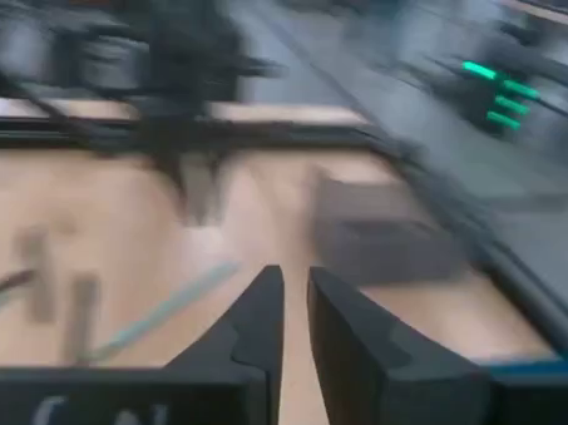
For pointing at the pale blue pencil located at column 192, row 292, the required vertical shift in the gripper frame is down.
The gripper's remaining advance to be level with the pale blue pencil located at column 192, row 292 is 11 inches.
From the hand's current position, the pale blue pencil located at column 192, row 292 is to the left.
